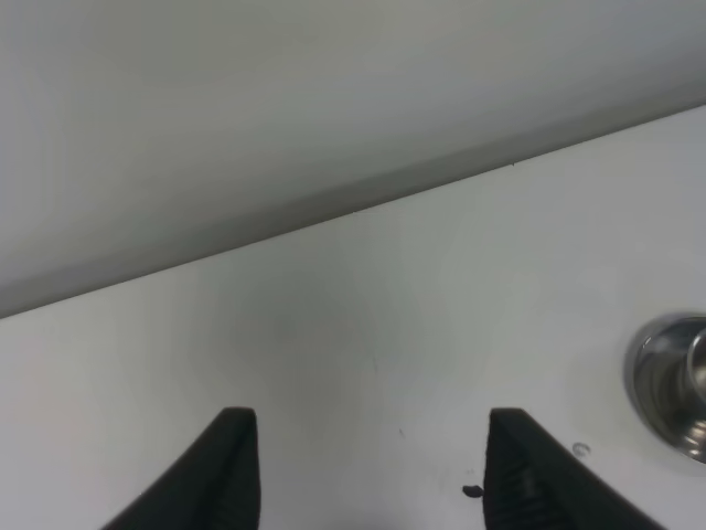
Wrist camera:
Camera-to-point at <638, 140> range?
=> 57.0 centimetres
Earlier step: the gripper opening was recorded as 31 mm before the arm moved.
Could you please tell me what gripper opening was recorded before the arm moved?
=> The recorded gripper opening was 31 mm.
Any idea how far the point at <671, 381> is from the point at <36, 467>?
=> 42.4 centimetres
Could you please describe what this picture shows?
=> Two dark gripper fingers reach in from the bottom edge over a mostly bare white surface, with a shiny round metal object partly visible at the right edge.
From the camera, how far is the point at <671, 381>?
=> 45.5 centimetres
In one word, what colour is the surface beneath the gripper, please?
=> White
